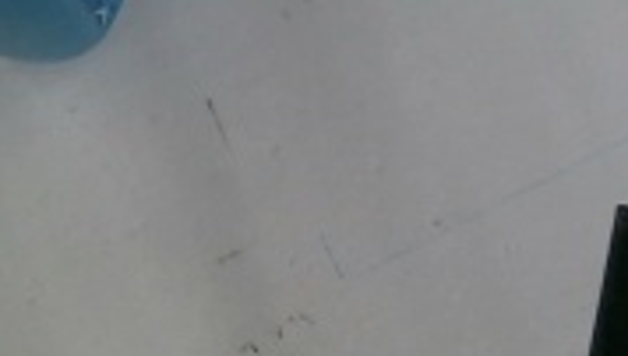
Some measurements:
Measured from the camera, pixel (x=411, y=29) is 23.5 centimetres away.
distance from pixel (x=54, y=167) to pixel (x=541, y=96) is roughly 14.5 centimetres
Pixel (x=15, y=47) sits 18.4 centimetres from the camera.
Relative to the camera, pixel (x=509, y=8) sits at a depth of 24.0 centimetres.
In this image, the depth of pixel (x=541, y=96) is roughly 24.1 centimetres.
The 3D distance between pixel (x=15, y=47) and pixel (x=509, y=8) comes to 14.3 centimetres.
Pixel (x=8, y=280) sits 21.1 centimetres from the camera.
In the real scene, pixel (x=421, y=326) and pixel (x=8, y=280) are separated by 12.2 centimetres, point to point.
